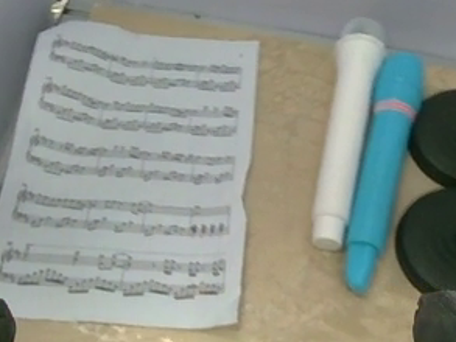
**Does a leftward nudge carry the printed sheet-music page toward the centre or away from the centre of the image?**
away from the centre

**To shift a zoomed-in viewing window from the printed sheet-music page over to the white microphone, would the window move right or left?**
right

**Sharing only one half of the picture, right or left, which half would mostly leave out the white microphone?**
left

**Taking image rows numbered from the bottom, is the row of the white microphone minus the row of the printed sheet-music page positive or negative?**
positive

